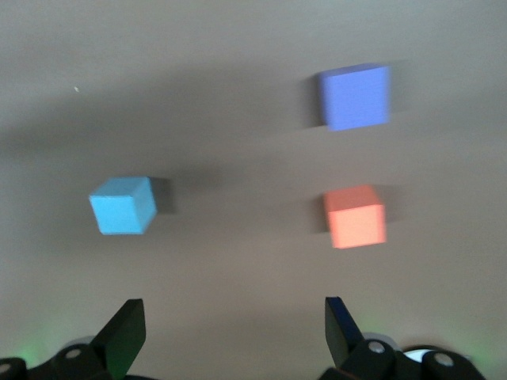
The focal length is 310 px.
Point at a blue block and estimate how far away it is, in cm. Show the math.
Pixel: (123, 207)
Edge pixels: (92, 205), (155, 205)
Size in pixels = 155 − 92 = 63 px
Physical size ≈ 8.5 cm
Distance from the camera = focal length × physical size / size in pixels = 310 × 8.5 / 63 = 41.8 cm
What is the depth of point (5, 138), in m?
0.431
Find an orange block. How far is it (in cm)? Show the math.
Pixel: (354, 209)
Edge pixels: (351, 188), (361, 245)
Size in pixels = √((361 − 351)² + (245 − 188)²) = 58 px
Physical size ≈ 8.1 cm
Distance from the camera = focal length × physical size / size in pixels = 310 × 8.1 / 58 = 43.3 cm
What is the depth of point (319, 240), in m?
0.488
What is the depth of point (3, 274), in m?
0.551
